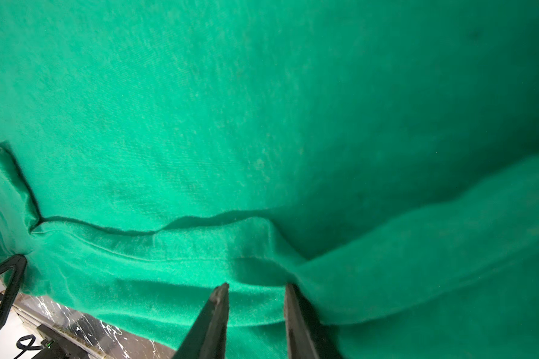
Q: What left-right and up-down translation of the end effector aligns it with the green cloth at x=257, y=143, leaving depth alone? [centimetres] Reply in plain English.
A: The offset is 0.1 cm to the left and 6.3 cm up.
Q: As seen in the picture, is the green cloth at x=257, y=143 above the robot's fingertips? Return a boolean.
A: True.
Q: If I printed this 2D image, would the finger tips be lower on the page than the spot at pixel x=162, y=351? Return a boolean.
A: False.
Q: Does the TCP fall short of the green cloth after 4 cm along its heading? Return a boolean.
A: False
